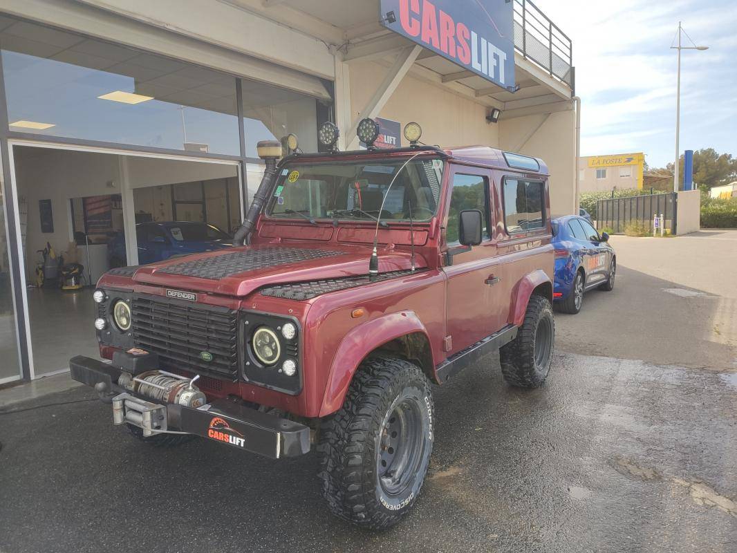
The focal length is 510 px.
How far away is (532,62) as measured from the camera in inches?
459

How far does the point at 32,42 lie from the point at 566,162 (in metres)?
12.9

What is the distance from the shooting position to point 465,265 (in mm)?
3506

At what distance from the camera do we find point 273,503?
2.89 metres

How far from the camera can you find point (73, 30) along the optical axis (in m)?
5.26

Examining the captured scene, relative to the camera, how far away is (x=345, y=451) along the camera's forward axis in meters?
2.39

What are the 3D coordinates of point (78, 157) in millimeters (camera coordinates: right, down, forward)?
(-7331, -3015, 12898)

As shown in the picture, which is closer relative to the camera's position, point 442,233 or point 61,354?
point 442,233

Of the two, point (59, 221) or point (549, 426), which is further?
point (59, 221)

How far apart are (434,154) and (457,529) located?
7.38 feet

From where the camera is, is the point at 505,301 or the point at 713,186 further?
the point at 713,186

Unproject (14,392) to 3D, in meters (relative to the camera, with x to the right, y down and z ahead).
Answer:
(-3.36, 1.10, 4.84)

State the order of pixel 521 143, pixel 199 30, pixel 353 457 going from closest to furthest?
pixel 353 457
pixel 199 30
pixel 521 143

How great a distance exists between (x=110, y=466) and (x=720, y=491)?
3.79m

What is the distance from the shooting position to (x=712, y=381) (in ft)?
16.2

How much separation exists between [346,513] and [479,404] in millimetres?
2217

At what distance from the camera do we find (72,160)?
13.1 metres

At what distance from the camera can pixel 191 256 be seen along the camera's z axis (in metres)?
3.38

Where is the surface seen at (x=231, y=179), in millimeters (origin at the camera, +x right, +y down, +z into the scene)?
(-3034, -2148, 11281)

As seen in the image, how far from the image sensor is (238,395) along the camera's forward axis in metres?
2.49

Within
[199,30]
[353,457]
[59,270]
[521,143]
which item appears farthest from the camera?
[521,143]

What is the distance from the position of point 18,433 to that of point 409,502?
10.4 ft

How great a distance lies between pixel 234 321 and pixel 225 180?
36.0 ft
